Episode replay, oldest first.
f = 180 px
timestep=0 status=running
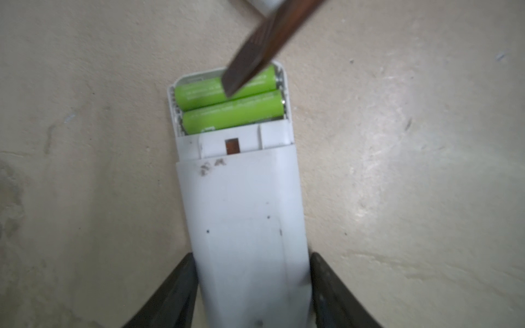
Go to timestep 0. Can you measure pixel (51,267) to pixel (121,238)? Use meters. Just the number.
0.055

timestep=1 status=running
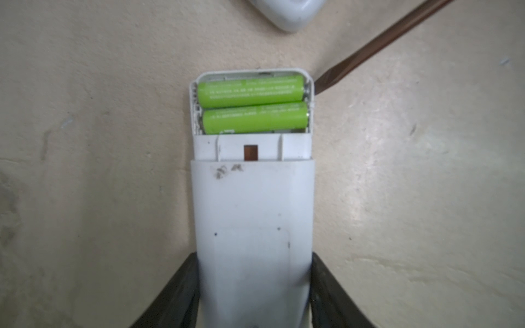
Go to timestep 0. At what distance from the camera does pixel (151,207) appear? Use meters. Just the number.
0.103

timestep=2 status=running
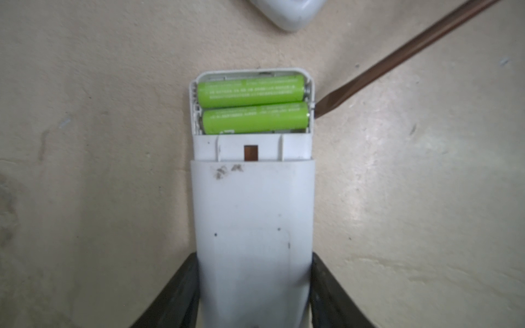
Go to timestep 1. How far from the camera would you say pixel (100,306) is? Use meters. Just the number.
0.112

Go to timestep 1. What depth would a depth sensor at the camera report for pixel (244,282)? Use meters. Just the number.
0.080

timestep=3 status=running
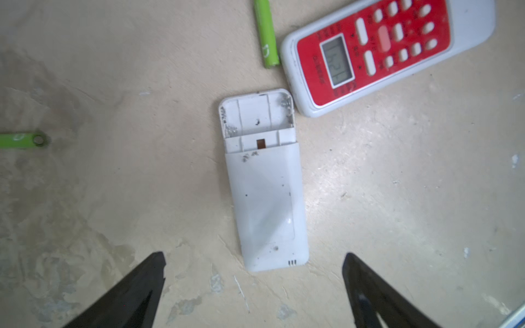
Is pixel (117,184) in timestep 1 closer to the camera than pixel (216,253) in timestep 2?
No

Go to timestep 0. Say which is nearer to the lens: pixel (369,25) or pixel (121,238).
pixel (369,25)

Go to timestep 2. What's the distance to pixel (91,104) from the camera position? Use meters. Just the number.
0.094

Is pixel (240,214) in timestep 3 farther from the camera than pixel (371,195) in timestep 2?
Yes

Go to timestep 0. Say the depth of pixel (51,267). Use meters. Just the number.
0.115

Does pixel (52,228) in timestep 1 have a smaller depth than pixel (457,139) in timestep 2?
No

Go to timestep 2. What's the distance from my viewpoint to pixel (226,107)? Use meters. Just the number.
0.085

